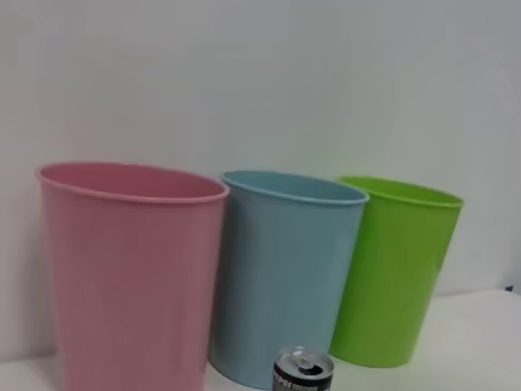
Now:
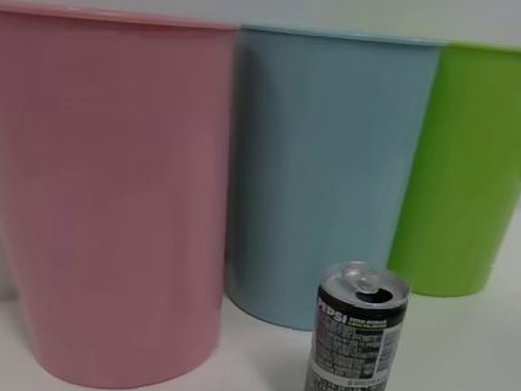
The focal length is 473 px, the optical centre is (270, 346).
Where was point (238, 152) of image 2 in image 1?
[222, 260]
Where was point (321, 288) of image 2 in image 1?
[275, 363]
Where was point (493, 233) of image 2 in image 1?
[412, 321]
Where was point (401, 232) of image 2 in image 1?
[343, 318]
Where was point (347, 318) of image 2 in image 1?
[291, 384]
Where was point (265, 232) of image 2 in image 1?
[240, 317]
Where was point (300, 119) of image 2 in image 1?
[267, 245]
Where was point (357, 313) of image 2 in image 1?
[297, 381]
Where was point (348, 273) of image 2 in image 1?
[294, 354]
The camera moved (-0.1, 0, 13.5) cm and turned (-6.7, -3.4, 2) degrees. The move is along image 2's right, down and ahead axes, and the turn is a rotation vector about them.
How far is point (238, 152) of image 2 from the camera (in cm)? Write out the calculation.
Match in image 1: (222, 260)
Lens distortion: small
Corrected for the turn = (222, 260) rotated by (6.7, 3.4, -2) degrees = (245, 203)
Shift in y = 203 - 152 = 51 px
Pixels from centre = 203 - 346 = -143 px
Depth = (focal length * move down - pixels from centre * move ahead) / shift = (473 * 0 - (-143) * 13.5) / 51 = (0 - (-1930.5)) / 51 = 1930.5 / 51 = 37.9 cm
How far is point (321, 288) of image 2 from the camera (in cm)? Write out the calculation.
Match in image 1: (275, 363)
Lens distortion: small
Corrected for the turn = (275, 363) rotated by (6.7, 3.4, -2) degrees = (303, 307)
Shift in y = 307 - 288 = 19 px
Pixels from centre = 307 - 346 = -39 px
Depth = (focal length * move down - pixels from centre * move ahead) / shift = (473 * 0 - (-39) * 13.5) / 19 = (0 - (-526.5)) / 19 = 526.5 / 19 = 27.7 cm
